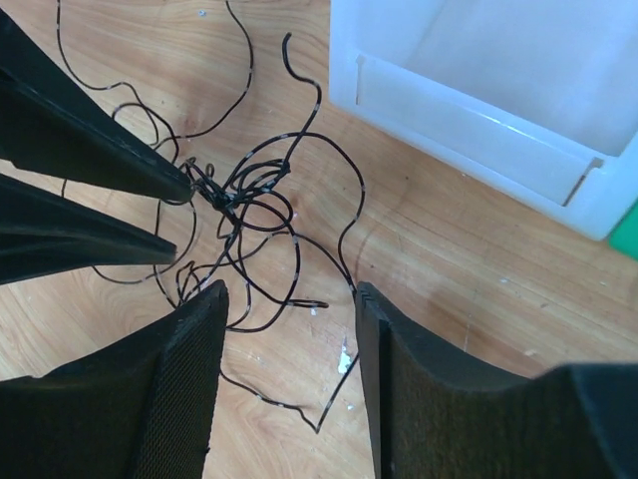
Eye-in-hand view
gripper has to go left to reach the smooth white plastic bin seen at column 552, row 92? No
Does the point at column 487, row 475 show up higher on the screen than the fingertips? No.
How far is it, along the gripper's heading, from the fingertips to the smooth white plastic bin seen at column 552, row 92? 8.1 centimeters from the fingertips.
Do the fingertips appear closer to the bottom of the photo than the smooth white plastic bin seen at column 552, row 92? Yes.
